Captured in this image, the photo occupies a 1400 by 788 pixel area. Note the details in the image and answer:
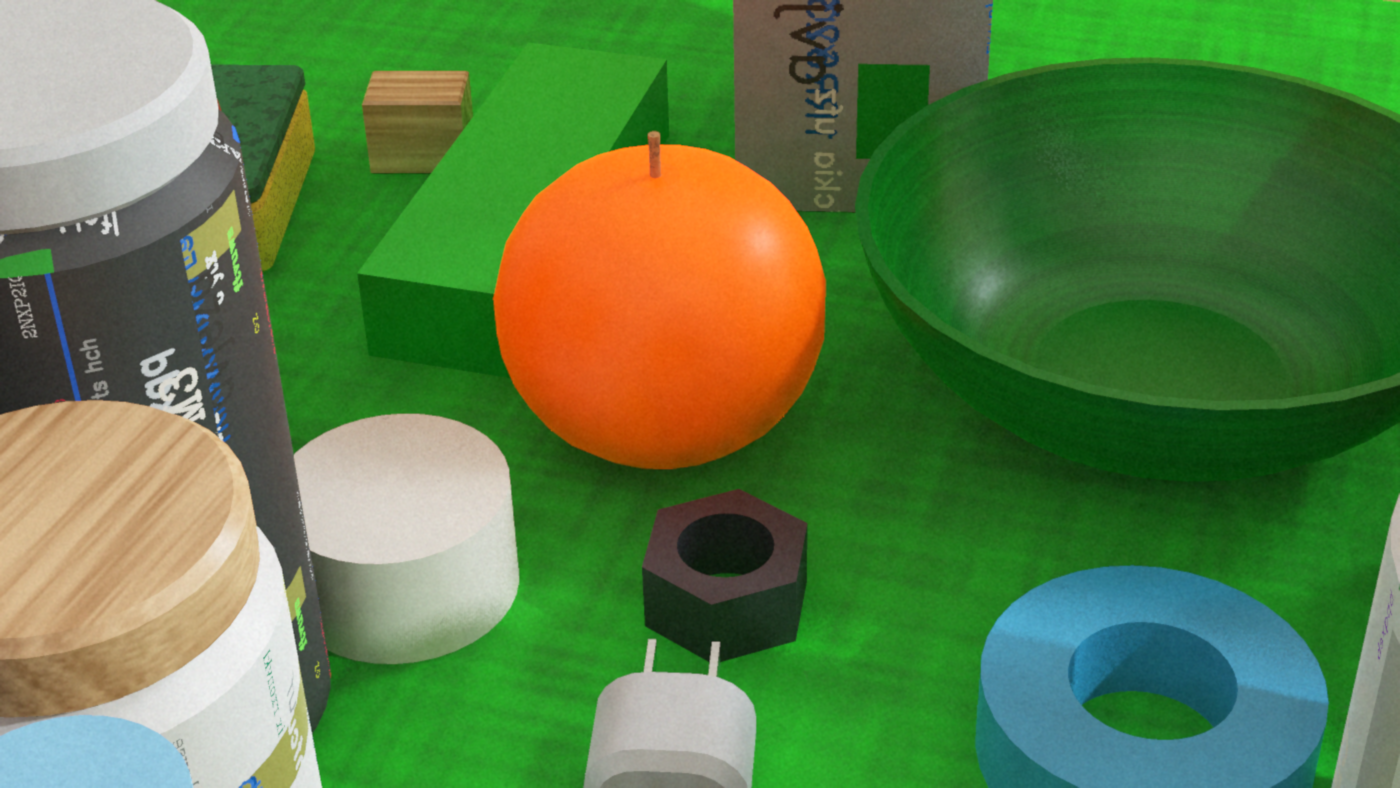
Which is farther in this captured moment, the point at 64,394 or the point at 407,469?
the point at 407,469

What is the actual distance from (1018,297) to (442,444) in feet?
0.521

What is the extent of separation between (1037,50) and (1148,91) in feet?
0.358

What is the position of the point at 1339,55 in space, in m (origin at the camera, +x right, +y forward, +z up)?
(0.192, 0.650, 0.101)

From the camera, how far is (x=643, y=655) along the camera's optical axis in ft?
1.477

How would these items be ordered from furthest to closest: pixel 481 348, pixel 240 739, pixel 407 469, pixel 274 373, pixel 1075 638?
pixel 481 348 > pixel 407 469 > pixel 1075 638 > pixel 274 373 > pixel 240 739

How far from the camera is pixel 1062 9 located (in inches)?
26.66

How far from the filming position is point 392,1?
0.692 m

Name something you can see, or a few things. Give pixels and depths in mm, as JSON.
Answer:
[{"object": "block", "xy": [414, 118], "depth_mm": 595}, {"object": "cap", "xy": [408, 536], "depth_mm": 439}]

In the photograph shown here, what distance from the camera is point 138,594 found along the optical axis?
0.300 meters

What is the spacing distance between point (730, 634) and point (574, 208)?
0.098 meters

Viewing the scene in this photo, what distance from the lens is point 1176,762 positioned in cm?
39.7

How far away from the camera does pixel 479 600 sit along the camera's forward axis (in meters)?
0.450

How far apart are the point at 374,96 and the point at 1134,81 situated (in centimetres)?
20.4

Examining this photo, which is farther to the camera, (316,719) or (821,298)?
(821,298)

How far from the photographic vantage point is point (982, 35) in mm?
550

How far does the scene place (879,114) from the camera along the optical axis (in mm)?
566

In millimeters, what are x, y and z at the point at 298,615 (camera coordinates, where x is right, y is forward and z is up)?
(-76, 410, -42)
